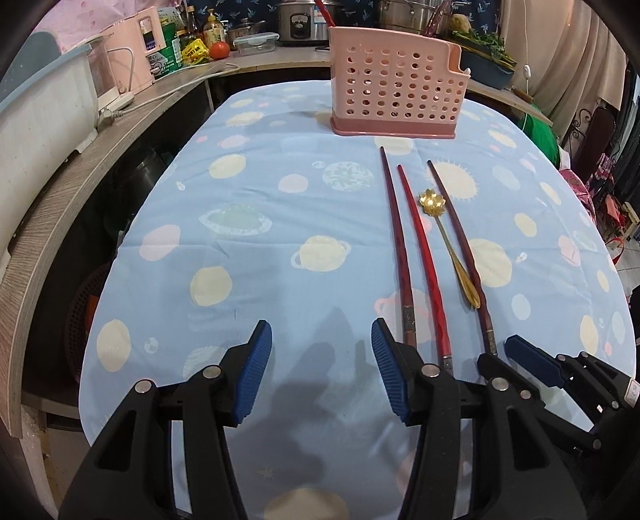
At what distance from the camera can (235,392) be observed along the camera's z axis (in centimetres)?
6.9

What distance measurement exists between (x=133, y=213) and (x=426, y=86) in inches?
23.17

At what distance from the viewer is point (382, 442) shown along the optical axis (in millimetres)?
114

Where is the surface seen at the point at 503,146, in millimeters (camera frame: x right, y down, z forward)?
(312, -194, 300)

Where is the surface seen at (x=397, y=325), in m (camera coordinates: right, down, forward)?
(0.052, 0.045, 0.156)

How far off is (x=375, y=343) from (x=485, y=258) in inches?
5.60

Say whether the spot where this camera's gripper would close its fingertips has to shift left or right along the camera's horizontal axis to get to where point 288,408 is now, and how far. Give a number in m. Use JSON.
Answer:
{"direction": "left", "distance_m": 0.019}

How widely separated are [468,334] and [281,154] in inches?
10.25

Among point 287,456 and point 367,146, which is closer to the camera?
point 287,456

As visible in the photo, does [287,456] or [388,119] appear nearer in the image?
[287,456]

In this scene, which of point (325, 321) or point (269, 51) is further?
point (269, 51)

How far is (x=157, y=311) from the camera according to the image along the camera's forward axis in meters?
0.162

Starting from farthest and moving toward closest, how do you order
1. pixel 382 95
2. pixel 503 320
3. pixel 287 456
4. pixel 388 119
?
pixel 388 119 > pixel 382 95 > pixel 503 320 > pixel 287 456

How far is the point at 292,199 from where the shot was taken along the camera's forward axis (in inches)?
8.78

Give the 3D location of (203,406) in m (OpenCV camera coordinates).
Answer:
(-0.035, 0.044, 0.058)

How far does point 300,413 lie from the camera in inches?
5.00

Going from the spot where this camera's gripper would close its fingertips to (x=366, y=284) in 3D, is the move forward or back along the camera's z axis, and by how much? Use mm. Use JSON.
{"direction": "forward", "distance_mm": 44}

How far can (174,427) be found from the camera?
116mm

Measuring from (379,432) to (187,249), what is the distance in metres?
0.204

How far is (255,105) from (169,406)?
17.95 inches

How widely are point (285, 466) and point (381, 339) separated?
10.0 centimetres

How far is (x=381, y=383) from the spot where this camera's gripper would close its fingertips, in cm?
5.7

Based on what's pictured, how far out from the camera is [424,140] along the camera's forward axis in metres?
0.282

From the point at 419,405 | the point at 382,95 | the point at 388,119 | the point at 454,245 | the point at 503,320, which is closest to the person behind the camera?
the point at 419,405

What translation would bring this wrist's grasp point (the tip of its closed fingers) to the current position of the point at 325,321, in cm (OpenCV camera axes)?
(0.4, 0.6, 3.0)

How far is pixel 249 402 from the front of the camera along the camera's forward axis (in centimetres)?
7.5

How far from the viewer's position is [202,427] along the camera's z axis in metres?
0.050
